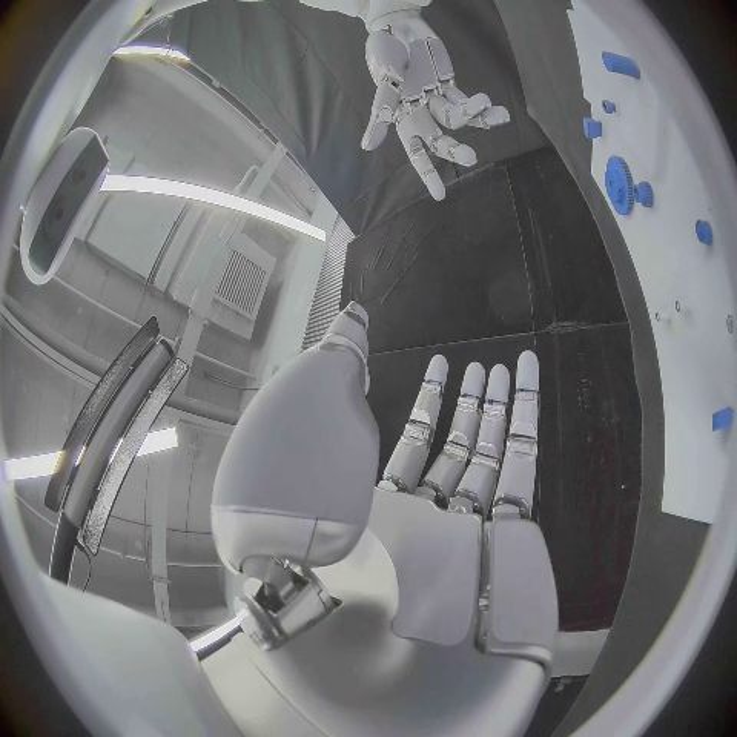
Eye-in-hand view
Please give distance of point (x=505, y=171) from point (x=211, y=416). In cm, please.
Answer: 245.9 centimeters.
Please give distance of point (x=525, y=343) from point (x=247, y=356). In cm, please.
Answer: 251.4 centimeters.
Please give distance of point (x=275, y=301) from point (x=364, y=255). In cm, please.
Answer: 146.9 centimeters.
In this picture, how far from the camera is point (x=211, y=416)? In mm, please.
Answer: 1507 millimeters.
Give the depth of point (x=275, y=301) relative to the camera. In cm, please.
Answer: 222.3 centimeters.
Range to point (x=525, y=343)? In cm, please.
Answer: 56.1 centimeters.
